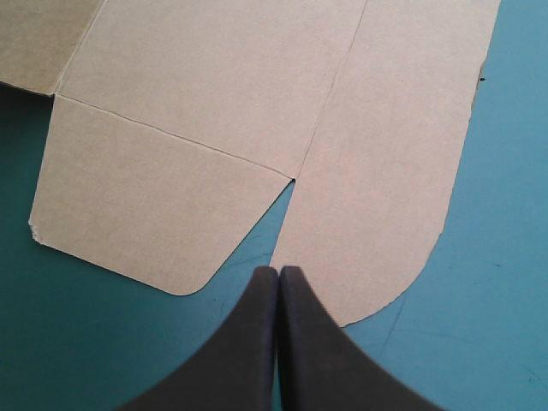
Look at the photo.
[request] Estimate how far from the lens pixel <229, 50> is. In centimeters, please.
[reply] 30.6 cm.
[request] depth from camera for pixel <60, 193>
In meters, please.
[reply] 0.271 m.
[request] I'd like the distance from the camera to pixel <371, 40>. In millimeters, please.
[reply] 322 mm.
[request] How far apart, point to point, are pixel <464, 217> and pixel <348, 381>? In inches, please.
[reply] 9.2 in.
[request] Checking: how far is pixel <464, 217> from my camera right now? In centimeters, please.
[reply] 27.3 cm.
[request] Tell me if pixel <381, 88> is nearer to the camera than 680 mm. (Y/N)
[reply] Y.
